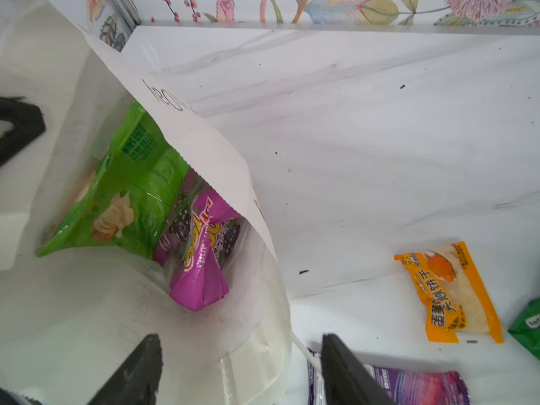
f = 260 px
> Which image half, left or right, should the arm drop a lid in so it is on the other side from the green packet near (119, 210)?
right
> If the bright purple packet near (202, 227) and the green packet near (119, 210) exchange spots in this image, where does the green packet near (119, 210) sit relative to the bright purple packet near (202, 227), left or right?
right
